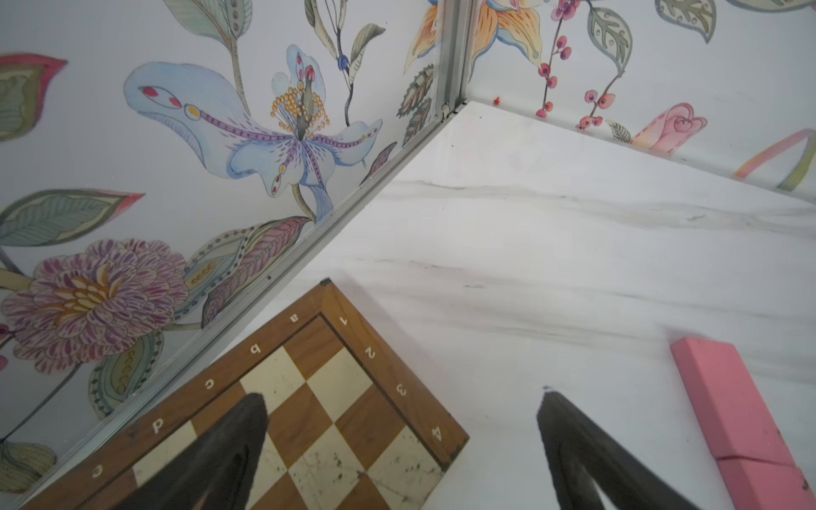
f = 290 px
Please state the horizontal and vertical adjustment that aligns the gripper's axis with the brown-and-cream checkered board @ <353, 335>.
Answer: 0.029 meters left, 0.029 meters down
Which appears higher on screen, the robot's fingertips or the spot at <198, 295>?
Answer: the spot at <198, 295>
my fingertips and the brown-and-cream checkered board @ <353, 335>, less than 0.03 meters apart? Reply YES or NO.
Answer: NO
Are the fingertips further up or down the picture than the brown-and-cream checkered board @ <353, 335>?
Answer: down
